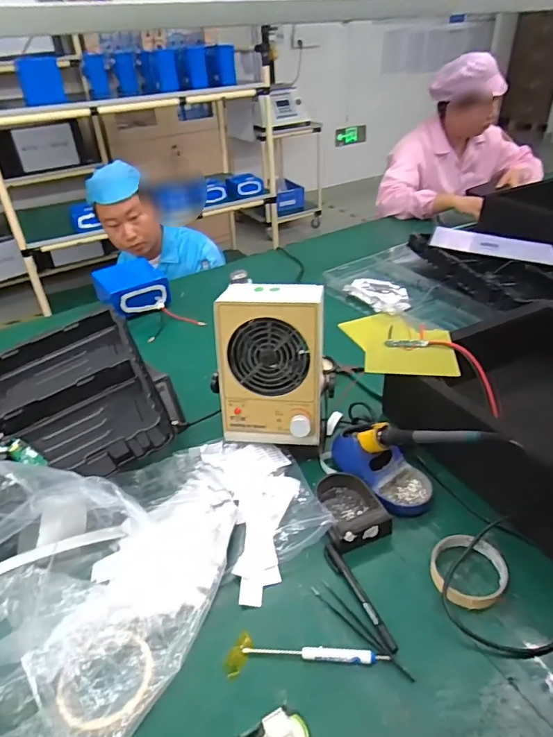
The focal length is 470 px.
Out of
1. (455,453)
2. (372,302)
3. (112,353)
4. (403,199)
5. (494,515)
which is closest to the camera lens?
(494,515)

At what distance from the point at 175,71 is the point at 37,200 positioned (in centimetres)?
110.6

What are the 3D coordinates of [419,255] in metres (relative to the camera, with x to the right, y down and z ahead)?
(0.345, -0.275, 1.147)

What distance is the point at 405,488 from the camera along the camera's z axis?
25.22 inches

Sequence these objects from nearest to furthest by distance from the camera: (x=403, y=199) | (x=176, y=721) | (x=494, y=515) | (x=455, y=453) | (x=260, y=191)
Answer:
1. (x=176, y=721)
2. (x=494, y=515)
3. (x=455, y=453)
4. (x=403, y=199)
5. (x=260, y=191)

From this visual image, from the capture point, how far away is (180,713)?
453mm

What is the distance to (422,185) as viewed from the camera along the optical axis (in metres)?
1.538

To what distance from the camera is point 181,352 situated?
3.375ft

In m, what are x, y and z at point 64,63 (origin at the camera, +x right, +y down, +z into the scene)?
(-0.985, -1.422, 2.210)

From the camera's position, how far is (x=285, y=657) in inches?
19.17

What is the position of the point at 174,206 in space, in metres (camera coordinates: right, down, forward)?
(-0.425, -0.677, 1.982)

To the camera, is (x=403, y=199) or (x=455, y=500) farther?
(x=403, y=199)

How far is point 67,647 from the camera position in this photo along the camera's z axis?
45.5cm

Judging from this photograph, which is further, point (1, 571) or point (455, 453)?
point (455, 453)

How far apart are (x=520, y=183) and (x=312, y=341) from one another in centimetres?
123.8

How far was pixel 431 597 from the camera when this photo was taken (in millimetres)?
518

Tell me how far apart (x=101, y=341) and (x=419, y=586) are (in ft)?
2.029

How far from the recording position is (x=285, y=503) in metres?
0.630

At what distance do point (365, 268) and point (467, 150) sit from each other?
2.254ft

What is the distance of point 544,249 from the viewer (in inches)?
43.87

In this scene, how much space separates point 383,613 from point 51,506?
407 millimetres

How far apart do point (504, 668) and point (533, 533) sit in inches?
6.61

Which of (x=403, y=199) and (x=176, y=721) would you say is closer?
(x=176, y=721)
